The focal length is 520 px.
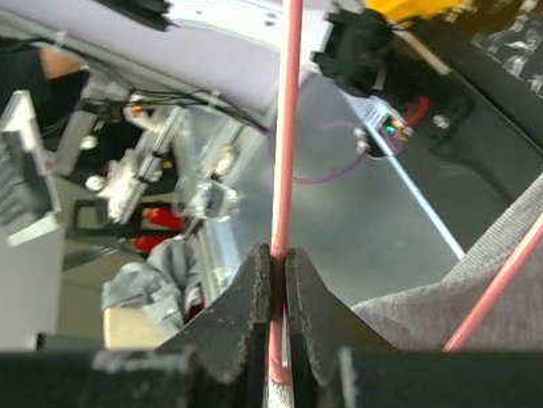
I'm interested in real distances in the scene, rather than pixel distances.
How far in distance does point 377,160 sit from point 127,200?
98.4 cm

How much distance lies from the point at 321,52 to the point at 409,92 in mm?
129

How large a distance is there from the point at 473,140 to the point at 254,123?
1.538 ft

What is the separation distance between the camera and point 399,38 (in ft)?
2.177

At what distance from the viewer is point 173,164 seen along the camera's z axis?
140.8 centimetres

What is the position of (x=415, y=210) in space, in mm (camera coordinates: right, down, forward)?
(166, 7, 597)

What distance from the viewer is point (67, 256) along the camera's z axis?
2639 millimetres

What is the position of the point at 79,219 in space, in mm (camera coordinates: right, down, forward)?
(-696, 54, 1909)

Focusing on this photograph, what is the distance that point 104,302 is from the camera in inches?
59.18

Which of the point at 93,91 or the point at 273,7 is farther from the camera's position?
the point at 93,91

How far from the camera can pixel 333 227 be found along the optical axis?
2.353ft

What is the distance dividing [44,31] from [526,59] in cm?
66.4

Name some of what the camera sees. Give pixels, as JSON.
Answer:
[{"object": "pink wire hanger", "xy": [285, 90]}]

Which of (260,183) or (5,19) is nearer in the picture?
(5,19)

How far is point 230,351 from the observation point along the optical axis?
71mm

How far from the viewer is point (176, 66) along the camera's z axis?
0.870 metres

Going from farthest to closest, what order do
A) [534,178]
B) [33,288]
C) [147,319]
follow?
[33,288], [147,319], [534,178]

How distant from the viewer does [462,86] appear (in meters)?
0.580
